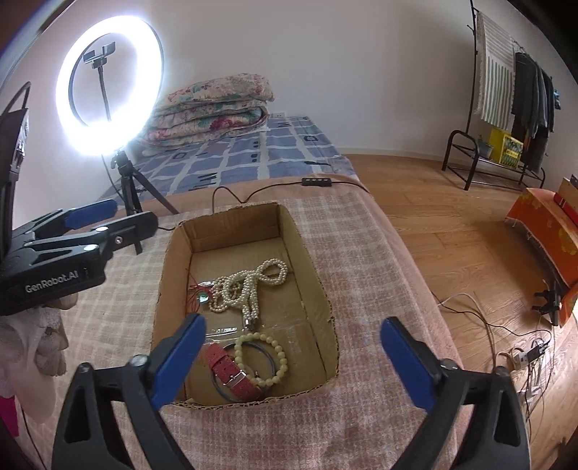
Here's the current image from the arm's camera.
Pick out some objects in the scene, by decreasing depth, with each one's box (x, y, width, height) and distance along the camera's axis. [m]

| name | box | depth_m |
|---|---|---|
| folded floral quilt | [135, 74, 139, 75] | 0.852 |
| black tripod | [69, 42, 110, 213] | 0.349 |
| pearl necklace | [209, 258, 79, 72] | 0.285 |
| cardboard box | [152, 203, 186, 203] | 0.260 |
| pearl necklace | [234, 332, 54, 56] | 0.187 |
| red leather watch | [204, 343, 58, 59] | 0.161 |

